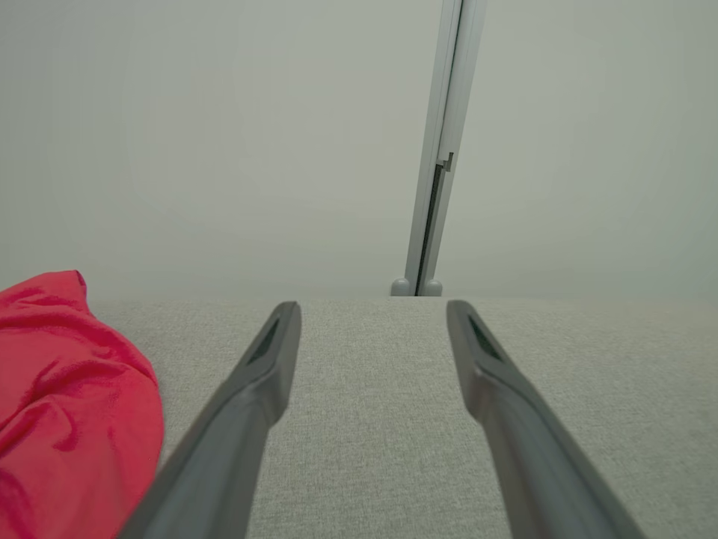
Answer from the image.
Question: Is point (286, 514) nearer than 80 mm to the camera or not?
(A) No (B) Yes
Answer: (A) No

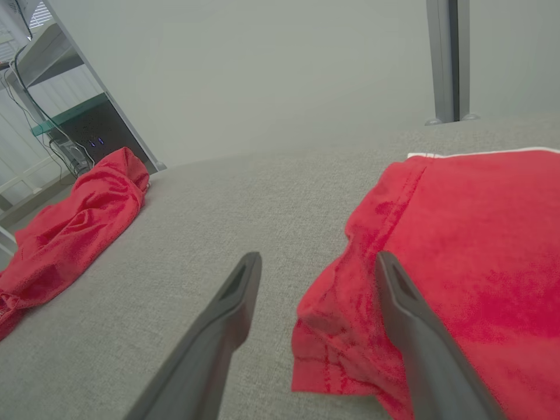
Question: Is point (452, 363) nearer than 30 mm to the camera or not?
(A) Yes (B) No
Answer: (B) No

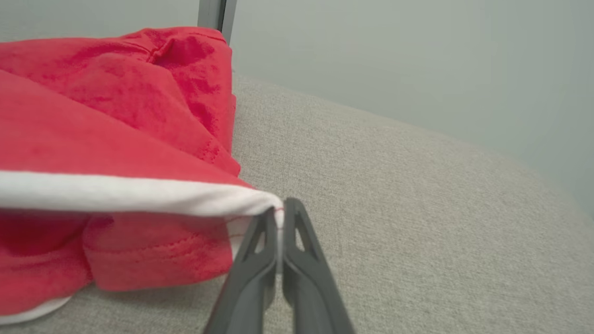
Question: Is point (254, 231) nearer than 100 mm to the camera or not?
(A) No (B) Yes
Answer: (B) Yes

